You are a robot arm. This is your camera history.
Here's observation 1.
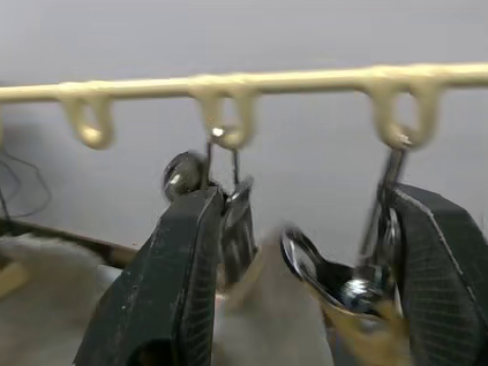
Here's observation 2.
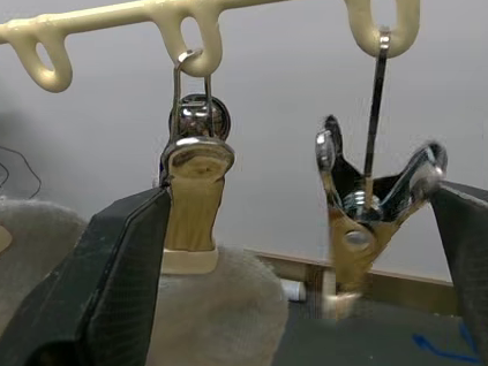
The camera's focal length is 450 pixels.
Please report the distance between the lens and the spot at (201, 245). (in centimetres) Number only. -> 13.4
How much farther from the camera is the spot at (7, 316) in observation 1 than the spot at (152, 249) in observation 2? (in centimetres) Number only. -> 7.6
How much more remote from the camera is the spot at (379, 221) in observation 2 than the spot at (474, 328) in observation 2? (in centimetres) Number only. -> 3.1
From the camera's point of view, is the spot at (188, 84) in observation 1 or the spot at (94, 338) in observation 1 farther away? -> spot at (188, 84) in observation 1
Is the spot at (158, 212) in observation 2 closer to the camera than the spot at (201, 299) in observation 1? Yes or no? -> No
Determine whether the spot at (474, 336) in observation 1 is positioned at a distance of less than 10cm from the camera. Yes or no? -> Yes
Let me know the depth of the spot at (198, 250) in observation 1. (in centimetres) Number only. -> 7.7
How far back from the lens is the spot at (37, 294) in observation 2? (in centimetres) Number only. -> 6.8
